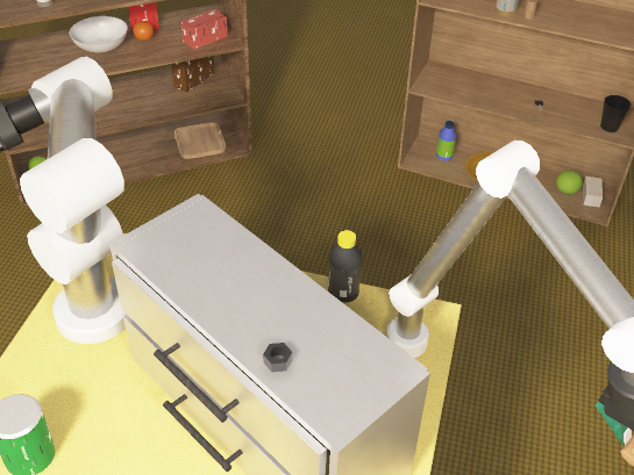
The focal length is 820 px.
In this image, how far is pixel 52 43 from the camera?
2642mm

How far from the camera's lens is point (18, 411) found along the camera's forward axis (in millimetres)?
1151

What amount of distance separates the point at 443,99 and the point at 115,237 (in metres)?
1.624

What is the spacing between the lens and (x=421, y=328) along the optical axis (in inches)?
54.18

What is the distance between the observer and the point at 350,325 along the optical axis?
1.091 metres

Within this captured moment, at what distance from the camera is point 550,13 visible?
244.6cm

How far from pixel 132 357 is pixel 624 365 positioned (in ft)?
2.541

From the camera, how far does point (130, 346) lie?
131.6 cm

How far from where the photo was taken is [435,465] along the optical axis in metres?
2.084

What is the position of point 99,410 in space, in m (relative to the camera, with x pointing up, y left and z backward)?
(-0.271, 0.340, -1.285)

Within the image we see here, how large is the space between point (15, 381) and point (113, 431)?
196 mm

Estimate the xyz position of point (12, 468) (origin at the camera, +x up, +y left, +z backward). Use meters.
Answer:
(-0.333, 0.439, -1.182)

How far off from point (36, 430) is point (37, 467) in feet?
0.256

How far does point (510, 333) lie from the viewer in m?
2.395

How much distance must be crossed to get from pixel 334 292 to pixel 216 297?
0.368m

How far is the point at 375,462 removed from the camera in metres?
1.065

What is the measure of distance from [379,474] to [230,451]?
0.751 feet

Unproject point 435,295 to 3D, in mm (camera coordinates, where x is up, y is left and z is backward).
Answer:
(-92, -187, -1304)
